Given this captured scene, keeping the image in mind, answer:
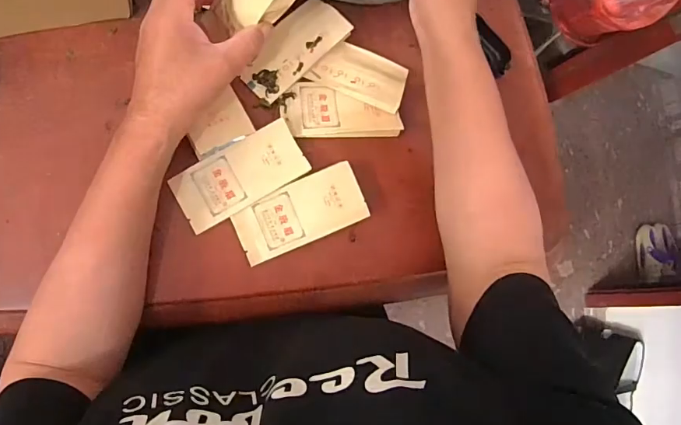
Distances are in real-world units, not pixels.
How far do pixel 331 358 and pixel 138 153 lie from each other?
18.6 centimetres

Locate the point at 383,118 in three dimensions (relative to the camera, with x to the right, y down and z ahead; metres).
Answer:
(0.040, -0.086, 0.433)

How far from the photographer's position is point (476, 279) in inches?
14.96

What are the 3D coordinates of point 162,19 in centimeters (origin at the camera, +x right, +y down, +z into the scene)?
(-11.8, -13.4, 29.3)

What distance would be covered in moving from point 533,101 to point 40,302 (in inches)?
21.54

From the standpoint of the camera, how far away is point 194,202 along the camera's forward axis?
0.383m

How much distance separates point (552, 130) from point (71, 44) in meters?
0.539

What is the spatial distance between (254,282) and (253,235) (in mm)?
40

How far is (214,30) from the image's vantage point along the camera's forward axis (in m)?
0.377

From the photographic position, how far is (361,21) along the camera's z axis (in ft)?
1.541

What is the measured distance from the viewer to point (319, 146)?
42.3cm

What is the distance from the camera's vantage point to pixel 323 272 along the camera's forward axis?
0.419 metres

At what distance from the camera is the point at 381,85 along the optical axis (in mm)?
428

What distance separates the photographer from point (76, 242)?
0.970 ft

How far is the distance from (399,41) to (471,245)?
221mm

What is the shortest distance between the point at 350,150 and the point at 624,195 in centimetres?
176.1

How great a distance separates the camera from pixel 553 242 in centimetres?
53.7

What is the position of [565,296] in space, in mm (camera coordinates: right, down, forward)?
(795, 288, 1526)
